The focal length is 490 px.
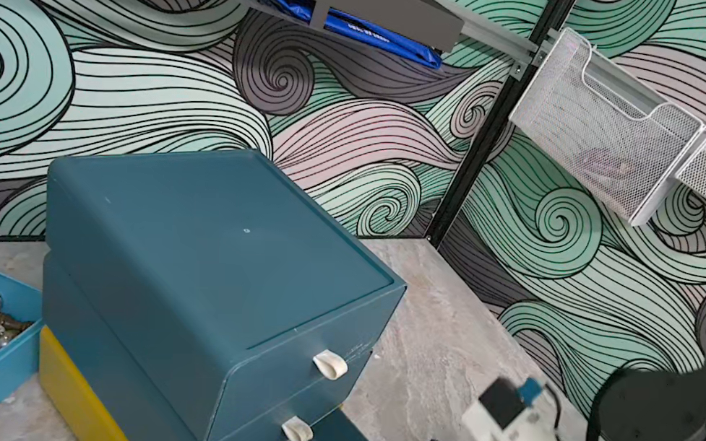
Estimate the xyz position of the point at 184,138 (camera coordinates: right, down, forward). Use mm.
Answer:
(-214, -94, 670)

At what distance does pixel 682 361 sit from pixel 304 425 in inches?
23.88

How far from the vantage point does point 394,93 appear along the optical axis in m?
0.789

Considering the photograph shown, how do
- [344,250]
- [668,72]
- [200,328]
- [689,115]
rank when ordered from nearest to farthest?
1. [200,328]
2. [344,250]
3. [689,115]
4. [668,72]

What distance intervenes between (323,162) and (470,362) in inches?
14.85

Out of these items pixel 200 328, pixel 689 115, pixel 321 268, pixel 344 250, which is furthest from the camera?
pixel 689 115

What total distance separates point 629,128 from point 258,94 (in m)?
0.509

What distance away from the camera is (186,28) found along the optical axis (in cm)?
60.1

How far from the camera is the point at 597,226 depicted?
0.756 metres

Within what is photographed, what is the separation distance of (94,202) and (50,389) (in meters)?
0.203

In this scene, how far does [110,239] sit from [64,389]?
6.75 inches

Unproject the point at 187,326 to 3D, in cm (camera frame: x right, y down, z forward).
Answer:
(-9.6, 6.0, 29.1)

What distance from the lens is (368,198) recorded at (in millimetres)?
885

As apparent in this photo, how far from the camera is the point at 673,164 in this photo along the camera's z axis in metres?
0.606

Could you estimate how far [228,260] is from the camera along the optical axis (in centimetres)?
33.6

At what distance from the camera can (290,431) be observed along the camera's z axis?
1.223ft

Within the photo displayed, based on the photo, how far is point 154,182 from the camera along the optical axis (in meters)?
0.373

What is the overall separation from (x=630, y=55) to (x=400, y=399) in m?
0.582

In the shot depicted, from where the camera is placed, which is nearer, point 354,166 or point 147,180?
point 147,180

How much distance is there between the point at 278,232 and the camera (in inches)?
15.19

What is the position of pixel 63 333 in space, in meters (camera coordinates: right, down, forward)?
(-0.226, 0.086, 0.398)

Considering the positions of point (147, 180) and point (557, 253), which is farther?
point (557, 253)
